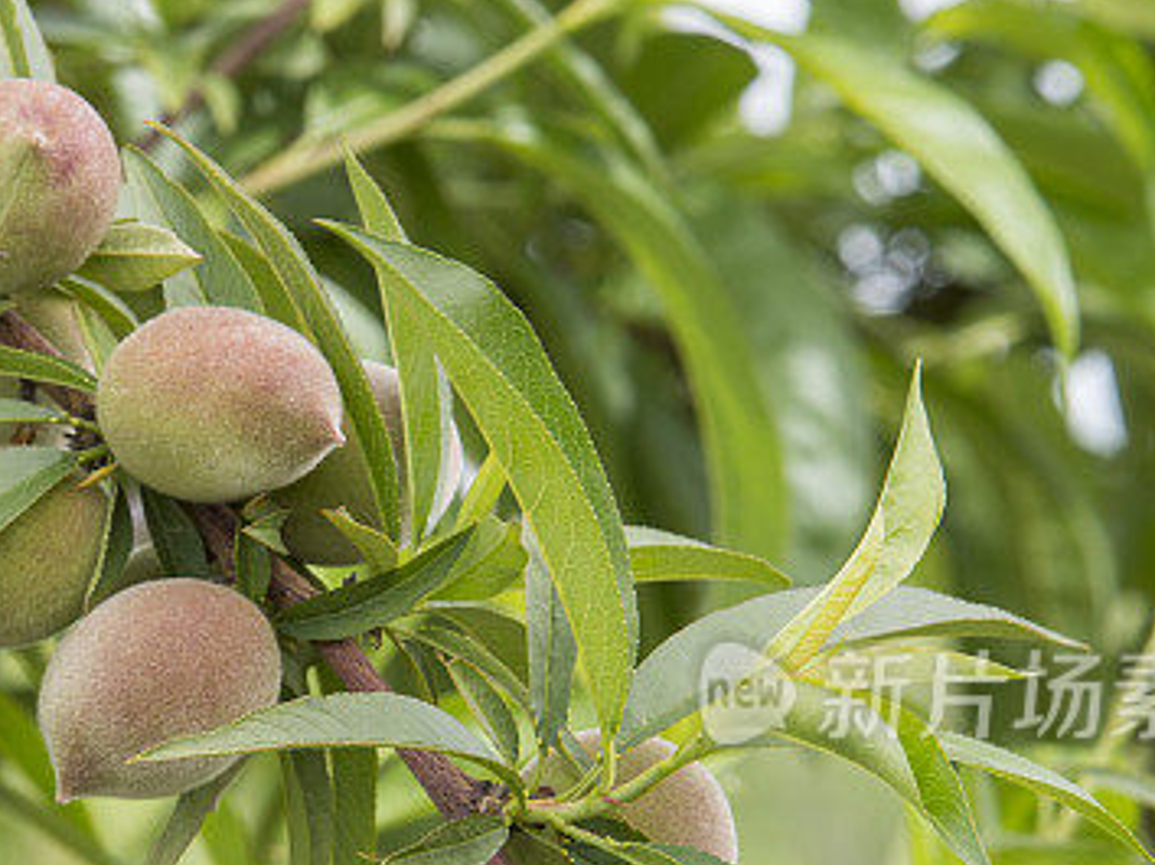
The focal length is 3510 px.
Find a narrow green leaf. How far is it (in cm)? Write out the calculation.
Location: (530, 452)
Edge pixels: (399, 243), (621, 713)
Apparent span = sqrt((621 - 399)^2 + (713 - 243)^2) = 520 px
Actual span ≈ 7.2 cm
Depth = focal length * actual span / apparent span = 3510 * 7.2 / 520 = 48.6 cm
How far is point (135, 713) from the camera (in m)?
0.485
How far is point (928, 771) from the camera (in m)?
0.495
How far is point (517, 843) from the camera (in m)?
0.505
